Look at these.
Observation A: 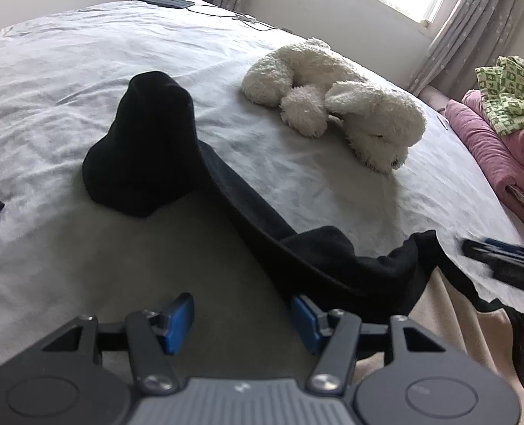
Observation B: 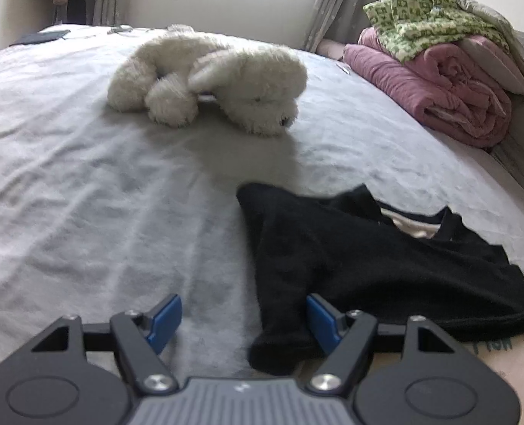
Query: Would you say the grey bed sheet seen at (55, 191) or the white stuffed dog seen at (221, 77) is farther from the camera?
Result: white stuffed dog
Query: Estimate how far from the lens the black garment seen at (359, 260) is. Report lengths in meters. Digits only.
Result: 0.192
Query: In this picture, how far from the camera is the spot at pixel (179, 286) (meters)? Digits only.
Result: 0.169
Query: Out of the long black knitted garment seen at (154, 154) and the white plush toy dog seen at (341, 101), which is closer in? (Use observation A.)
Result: long black knitted garment
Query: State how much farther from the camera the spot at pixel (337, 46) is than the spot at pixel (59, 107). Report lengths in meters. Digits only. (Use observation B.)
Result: 1.440
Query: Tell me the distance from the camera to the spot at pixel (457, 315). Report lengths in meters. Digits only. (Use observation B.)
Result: 0.190
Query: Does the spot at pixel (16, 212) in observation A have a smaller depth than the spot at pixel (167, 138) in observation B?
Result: yes
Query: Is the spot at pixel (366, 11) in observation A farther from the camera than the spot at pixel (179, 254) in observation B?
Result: yes
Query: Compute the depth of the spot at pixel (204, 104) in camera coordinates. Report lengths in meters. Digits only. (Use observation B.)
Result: 0.389
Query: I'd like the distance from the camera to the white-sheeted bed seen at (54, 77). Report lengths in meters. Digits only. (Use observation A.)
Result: 0.287
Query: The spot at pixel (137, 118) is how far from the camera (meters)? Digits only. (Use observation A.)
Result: 0.176
